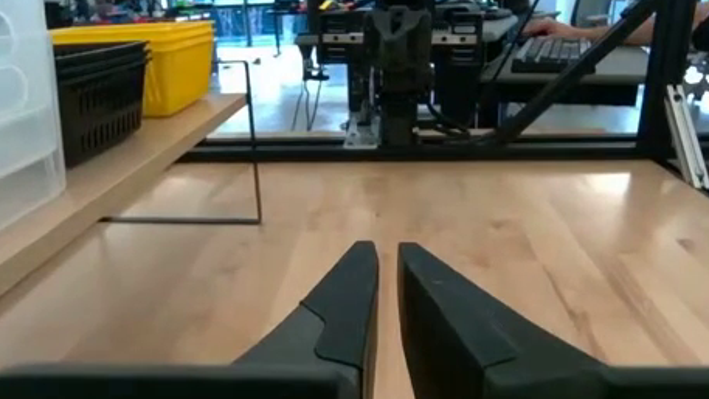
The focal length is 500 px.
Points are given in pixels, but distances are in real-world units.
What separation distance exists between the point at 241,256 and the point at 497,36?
94.0 cm

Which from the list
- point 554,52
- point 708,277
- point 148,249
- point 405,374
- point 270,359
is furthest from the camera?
point 554,52

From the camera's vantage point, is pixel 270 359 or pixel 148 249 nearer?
pixel 270 359

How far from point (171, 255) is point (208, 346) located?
0.533 feet

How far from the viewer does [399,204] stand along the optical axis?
0.605 metres

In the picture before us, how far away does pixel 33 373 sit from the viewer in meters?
0.035

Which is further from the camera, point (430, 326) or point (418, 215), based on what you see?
point (418, 215)

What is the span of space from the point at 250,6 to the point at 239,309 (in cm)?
402.8

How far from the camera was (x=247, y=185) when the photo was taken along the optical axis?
0.675 m

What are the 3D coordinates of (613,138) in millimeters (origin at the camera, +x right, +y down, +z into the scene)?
(398, -94, 782)

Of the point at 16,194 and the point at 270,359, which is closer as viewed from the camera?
the point at 270,359

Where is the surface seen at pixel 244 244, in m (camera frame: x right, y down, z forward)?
(-0.115, 0.047, 0.521)

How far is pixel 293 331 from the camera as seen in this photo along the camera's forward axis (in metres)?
0.068

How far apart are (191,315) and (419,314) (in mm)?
361

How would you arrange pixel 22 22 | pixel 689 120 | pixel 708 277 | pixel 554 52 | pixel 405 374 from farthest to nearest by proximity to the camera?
pixel 554 52 → pixel 689 120 → pixel 708 277 → pixel 405 374 → pixel 22 22

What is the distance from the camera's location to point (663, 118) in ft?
2.360

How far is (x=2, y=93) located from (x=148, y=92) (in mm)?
202

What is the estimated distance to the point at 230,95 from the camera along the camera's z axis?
1.702 feet

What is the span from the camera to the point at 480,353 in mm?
62

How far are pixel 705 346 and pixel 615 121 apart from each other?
658mm

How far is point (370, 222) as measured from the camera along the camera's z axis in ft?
1.842

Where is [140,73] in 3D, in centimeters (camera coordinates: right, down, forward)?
(-15.8, -9.3, 36.0)

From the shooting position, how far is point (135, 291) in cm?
44.2
